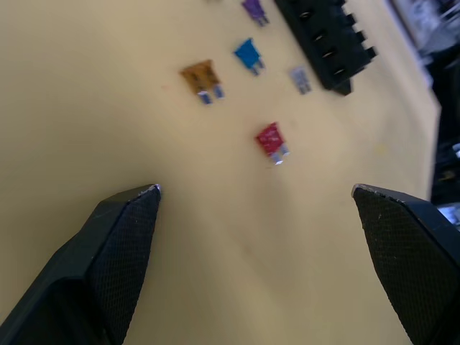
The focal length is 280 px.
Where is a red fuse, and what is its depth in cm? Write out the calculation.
Pixel: (272, 140)
Opposite edges: (265, 128), (280, 163)
Apparent size = √((280 - 265)² + (163 - 128)²) = 38 px
True size ≈ 2.0 cm
Distance from the camera = focal length × true size / apparent size = 280 × 2.0 / 38 = 14.7 cm
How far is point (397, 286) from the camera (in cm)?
7.4
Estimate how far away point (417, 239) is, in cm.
6.6
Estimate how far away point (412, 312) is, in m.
0.068
